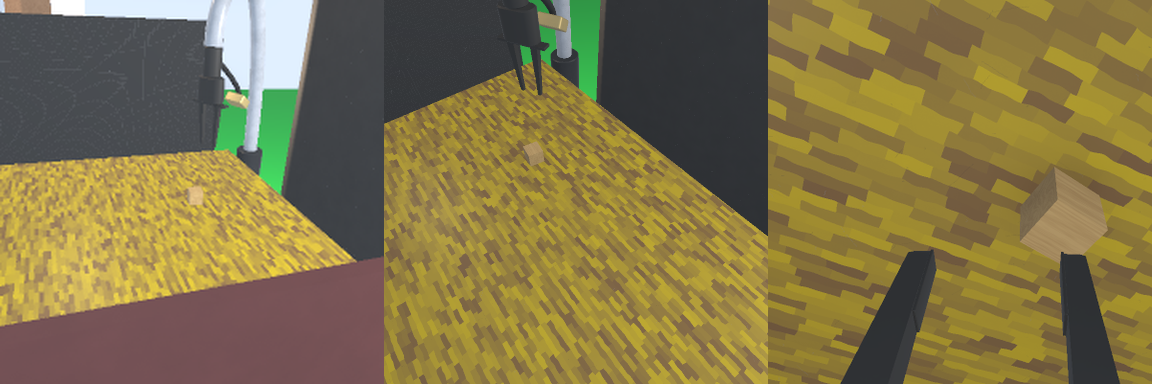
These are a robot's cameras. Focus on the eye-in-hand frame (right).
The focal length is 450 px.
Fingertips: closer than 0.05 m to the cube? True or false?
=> False
